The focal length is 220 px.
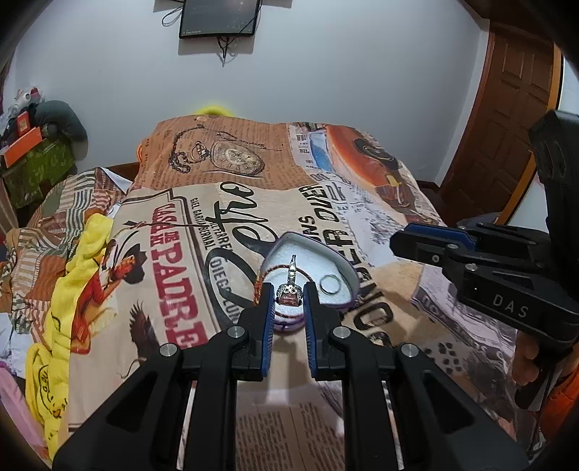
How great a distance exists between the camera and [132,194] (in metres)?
0.33

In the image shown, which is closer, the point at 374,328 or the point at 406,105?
the point at 374,328

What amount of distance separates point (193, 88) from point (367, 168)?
105.8cm

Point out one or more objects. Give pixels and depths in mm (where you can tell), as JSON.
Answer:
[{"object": "heart-shaped purple box", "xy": [346, 266], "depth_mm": 222}, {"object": "red-gold cord bracelet", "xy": [258, 286]}, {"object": "bedspread", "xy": [362, 203], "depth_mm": 382}, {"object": "plain ring", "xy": [330, 283]}, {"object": "silver pendant", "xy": [290, 292], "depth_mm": 126}, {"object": "wooden door", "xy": [514, 109]}]

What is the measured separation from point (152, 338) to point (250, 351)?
0.501 feet

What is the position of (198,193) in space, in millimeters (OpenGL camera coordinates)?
(-158, 69, -355)

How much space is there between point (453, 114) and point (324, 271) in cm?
215.6

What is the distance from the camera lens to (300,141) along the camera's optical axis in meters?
0.66

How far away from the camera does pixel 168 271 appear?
0.21 meters

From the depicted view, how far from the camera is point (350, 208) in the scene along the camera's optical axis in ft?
1.20

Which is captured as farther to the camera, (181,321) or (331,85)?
(331,85)

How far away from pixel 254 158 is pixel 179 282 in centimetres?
37.4

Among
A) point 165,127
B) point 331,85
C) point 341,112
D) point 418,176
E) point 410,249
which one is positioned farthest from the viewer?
point 418,176

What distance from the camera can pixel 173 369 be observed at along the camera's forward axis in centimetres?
5.3

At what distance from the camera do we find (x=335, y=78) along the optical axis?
43.56 inches

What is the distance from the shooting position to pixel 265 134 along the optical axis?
24.39 inches

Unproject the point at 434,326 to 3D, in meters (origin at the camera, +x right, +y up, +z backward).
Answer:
(0.156, -0.100, -0.187)

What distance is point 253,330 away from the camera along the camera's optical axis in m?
0.08
